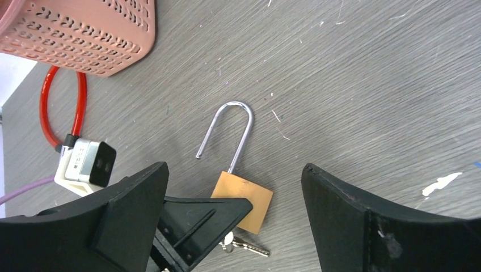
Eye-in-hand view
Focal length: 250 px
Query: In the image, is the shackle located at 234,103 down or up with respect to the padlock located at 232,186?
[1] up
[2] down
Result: [1]
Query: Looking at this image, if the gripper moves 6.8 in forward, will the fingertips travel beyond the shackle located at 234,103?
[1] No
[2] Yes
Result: [2]
